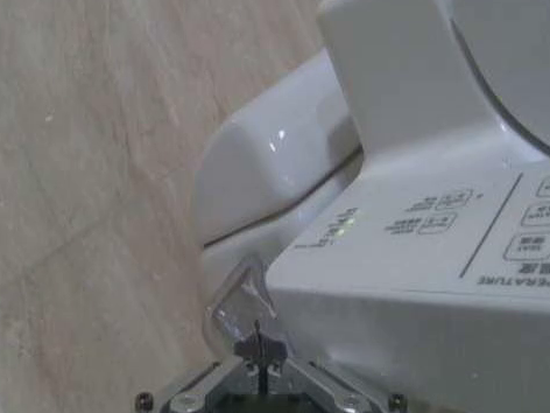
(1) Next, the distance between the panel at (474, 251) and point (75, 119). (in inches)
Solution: It comes to 13.1 in.
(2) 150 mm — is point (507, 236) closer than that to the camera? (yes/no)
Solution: Yes
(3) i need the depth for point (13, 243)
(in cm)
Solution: Estimated at 28.4 cm.
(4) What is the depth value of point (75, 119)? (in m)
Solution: About 0.335 m from the camera.
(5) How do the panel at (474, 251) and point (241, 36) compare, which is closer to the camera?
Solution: The panel at (474, 251) is closest.
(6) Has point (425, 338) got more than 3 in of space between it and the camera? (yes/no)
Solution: Yes
